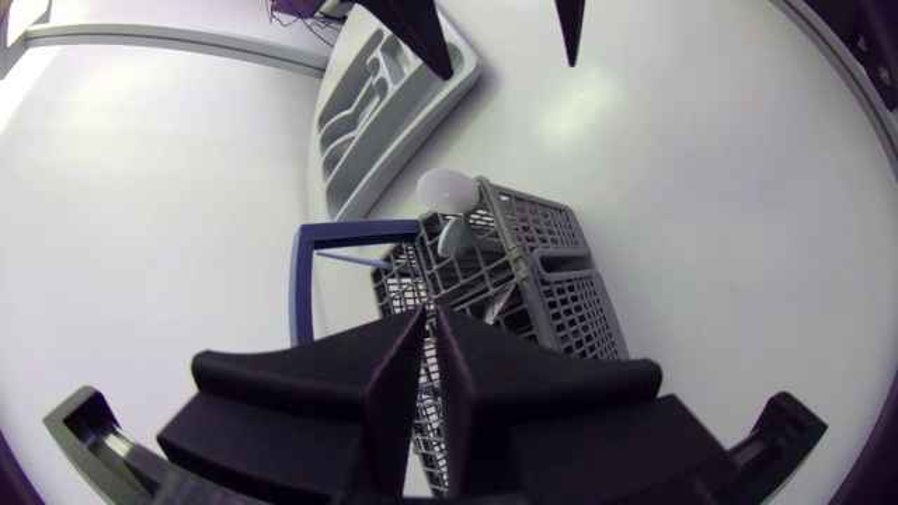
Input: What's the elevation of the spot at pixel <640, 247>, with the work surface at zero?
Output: 0.0 centimeters
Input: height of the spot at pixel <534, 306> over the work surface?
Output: 11.8 centimeters
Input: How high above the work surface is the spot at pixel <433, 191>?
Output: 14.8 centimeters
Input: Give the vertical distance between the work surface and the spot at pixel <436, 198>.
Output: 14.5 centimeters
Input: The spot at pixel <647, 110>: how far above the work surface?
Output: 0.0 centimeters
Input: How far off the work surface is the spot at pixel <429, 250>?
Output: 12.1 centimeters
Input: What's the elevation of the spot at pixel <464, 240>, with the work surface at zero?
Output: 12.4 centimeters
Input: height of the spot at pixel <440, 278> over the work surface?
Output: 12.0 centimeters
